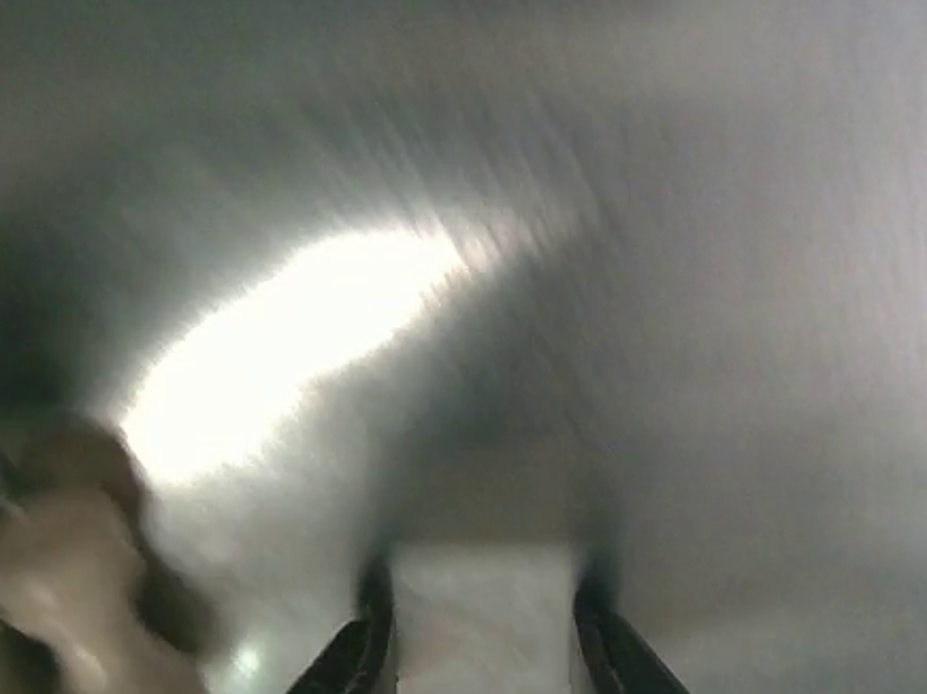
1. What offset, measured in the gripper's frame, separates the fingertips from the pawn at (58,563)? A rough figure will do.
That's 4 cm to the left, 2 cm up and 1 cm back.
